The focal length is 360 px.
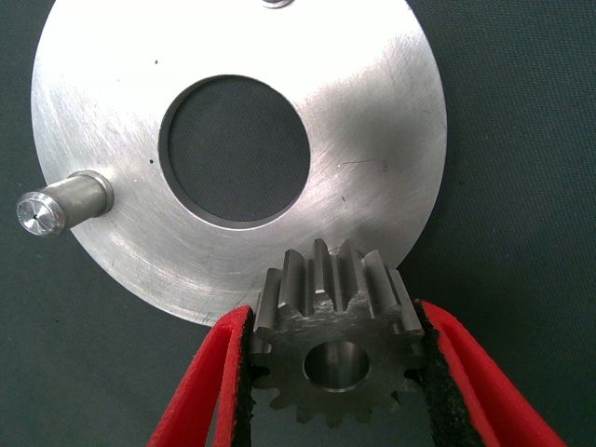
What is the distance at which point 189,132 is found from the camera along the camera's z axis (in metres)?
0.115

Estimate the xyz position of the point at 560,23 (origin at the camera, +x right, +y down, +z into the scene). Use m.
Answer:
(0.073, -0.058, 0.100)

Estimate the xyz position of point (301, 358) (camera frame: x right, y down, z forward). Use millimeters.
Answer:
(0, 29, 81)

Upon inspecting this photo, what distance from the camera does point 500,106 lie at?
10.8cm

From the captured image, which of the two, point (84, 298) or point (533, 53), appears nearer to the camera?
point (533, 53)

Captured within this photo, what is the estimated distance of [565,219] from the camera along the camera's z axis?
0.120 metres

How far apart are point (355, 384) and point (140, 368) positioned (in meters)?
0.109

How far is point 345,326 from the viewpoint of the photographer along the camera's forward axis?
78 millimetres

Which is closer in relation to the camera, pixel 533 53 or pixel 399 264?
pixel 533 53

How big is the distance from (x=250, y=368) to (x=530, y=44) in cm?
11.7

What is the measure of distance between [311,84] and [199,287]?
0.255ft

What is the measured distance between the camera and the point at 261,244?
12.1 centimetres

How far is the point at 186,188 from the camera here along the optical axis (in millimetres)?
122

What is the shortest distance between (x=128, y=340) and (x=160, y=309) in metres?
0.023

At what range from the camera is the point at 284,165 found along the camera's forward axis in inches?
4.59

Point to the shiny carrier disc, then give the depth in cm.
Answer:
(372, 140), 10.7 cm

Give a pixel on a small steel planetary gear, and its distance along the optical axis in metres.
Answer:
[335, 349], 0.088 metres

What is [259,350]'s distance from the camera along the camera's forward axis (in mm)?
80
